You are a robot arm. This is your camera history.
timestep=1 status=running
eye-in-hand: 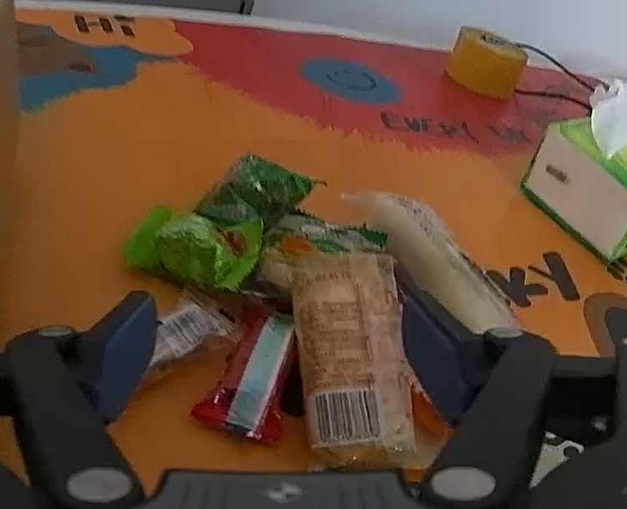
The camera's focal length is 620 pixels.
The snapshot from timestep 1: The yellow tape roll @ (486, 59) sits 0.603 metres from the camera.
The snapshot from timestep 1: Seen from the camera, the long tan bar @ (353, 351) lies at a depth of 0.235 metres.
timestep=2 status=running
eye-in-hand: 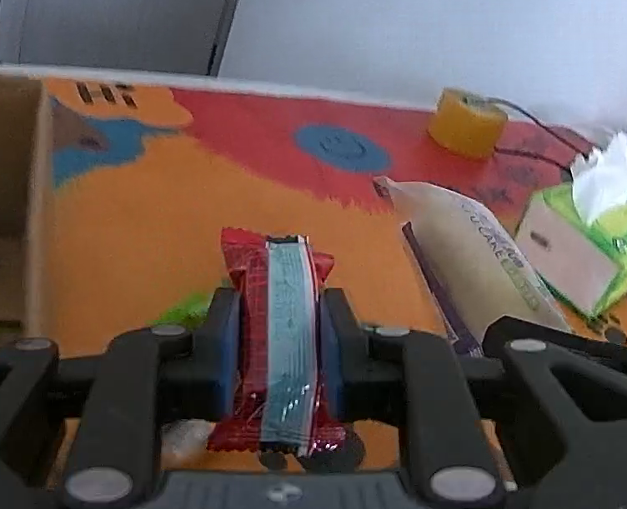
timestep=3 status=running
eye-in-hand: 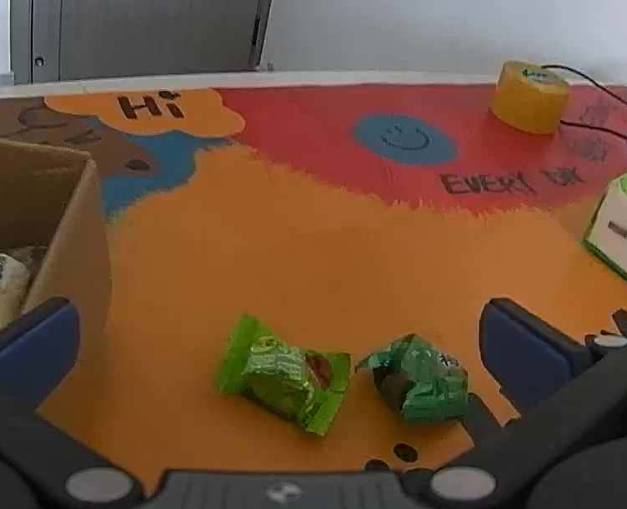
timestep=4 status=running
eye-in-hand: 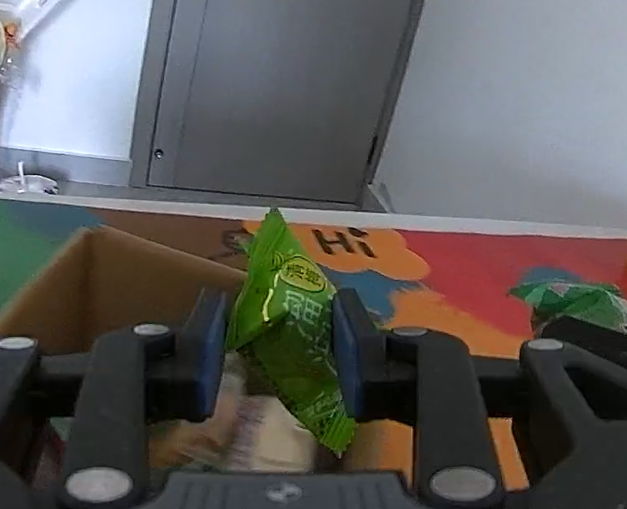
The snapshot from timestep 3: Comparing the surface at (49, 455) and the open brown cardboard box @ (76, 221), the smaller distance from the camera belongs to the surface at (49, 455).
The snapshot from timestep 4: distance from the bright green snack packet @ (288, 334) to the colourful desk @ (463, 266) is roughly 0.461 metres
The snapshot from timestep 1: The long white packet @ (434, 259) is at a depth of 0.307 metres.
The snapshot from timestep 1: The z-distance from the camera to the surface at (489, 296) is 0.293 metres.
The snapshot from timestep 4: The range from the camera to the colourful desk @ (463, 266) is 0.582 metres.
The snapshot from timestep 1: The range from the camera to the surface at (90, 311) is 0.255 metres.
